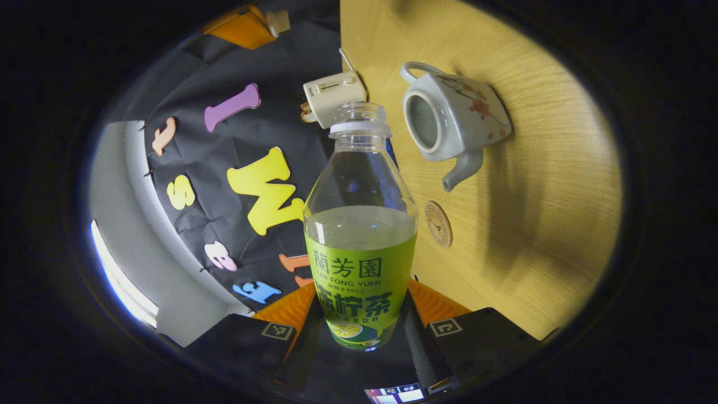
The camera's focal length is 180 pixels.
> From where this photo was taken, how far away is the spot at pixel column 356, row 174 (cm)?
8.1 cm.
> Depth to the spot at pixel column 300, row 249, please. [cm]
70.1 cm, roughly.
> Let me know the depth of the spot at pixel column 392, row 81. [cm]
25.7 cm.
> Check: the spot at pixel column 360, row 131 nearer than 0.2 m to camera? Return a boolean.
True
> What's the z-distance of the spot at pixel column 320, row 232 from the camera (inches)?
Close to 3.1 in.
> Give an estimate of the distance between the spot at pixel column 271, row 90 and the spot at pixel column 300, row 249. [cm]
78.4 cm
